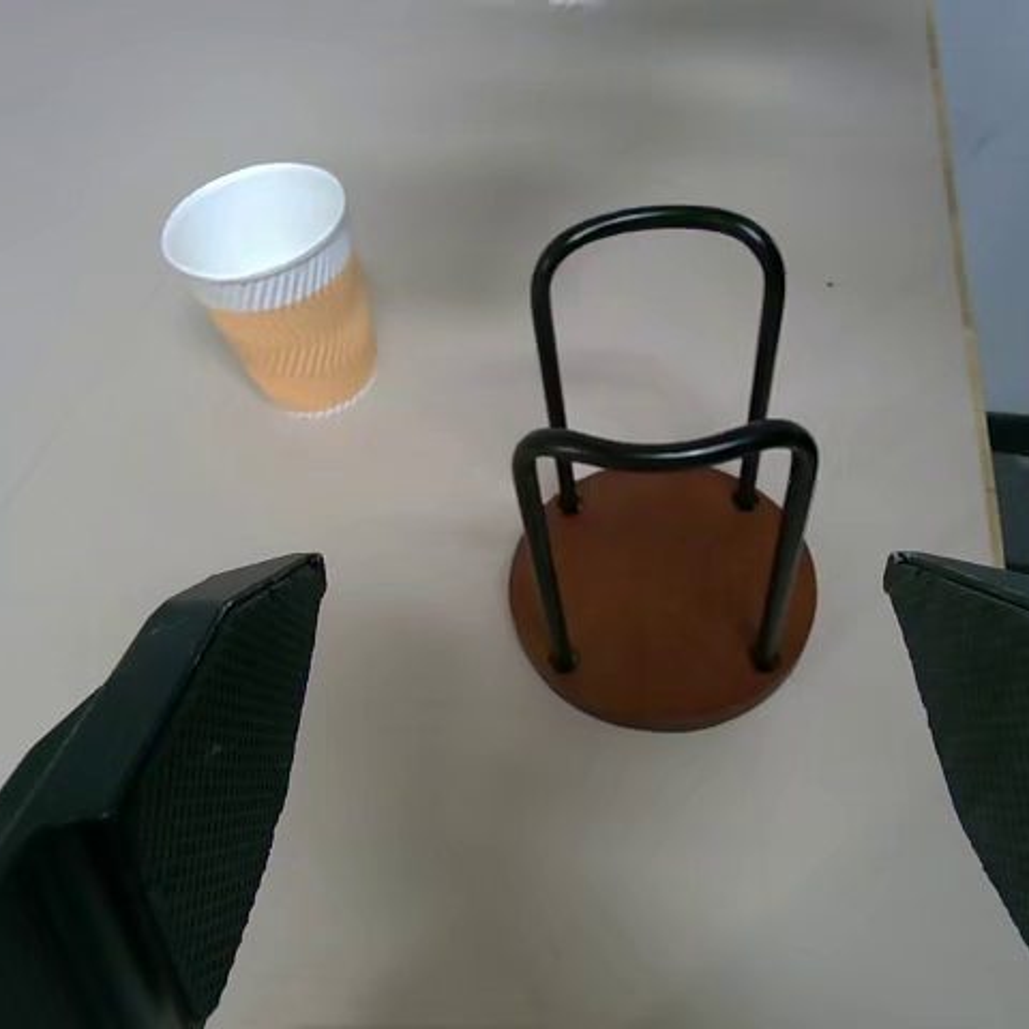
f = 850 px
The holder at column 682, row 573 appears at a camera distance of 29 centimetres.
The cup at column 260, row 241 appears at a camera distance of 34 centimetres.
At full length, the cup at column 260, row 241 measures close to 10 centimetres.
In the real scene, the holder at column 682, row 573 and the cup at column 260, row 241 are separated by 21 centimetres, point to point.
